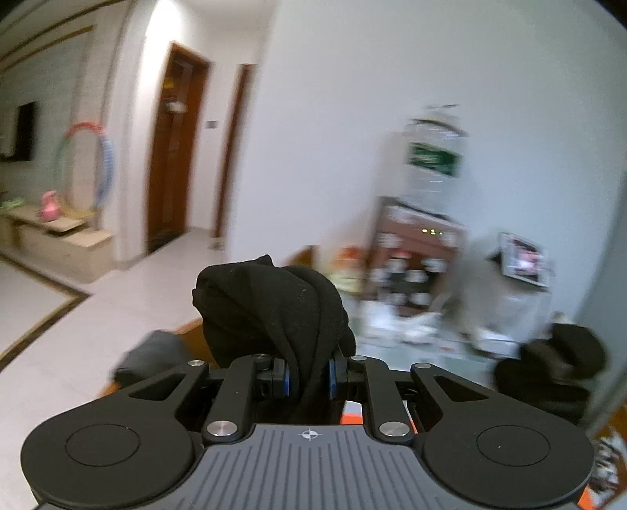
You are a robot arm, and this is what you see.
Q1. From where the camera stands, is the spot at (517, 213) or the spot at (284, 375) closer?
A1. the spot at (284, 375)

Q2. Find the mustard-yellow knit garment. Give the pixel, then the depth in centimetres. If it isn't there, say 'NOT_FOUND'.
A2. NOT_FOUND

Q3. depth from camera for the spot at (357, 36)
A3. 81.2cm

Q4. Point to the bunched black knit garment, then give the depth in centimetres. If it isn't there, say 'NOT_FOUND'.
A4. (270, 310), 12.5cm

